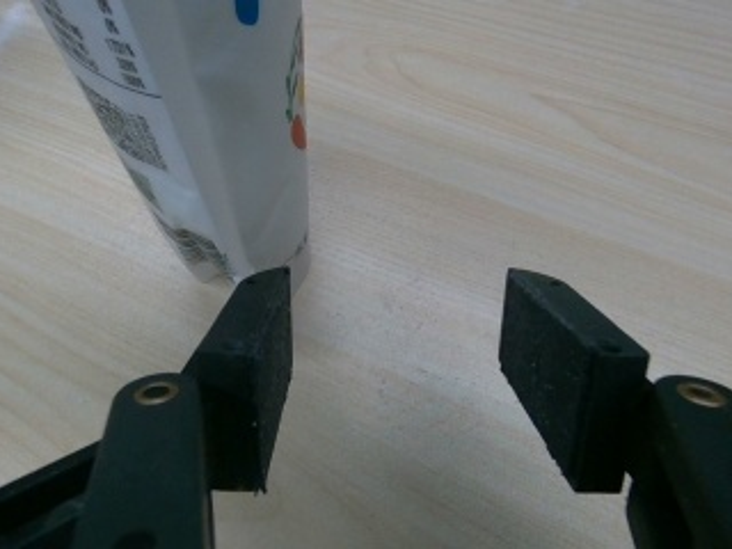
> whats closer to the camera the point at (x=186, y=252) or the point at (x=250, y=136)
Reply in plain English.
The point at (x=250, y=136), it seems.
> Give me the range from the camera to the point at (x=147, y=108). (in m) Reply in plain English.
Somewhere near 0.08 metres.
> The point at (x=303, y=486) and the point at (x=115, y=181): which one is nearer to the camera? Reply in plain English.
I'd say the point at (x=303, y=486).
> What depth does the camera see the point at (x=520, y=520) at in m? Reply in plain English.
I'd estimate 0.13 metres.
